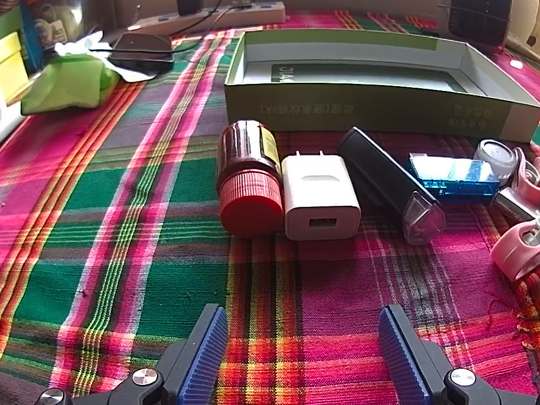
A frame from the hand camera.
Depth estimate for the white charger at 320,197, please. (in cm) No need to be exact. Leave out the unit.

14

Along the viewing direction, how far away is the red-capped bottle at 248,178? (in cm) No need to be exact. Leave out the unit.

14

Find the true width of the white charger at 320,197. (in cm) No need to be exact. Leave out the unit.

3

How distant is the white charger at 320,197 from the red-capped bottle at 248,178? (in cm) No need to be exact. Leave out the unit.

3

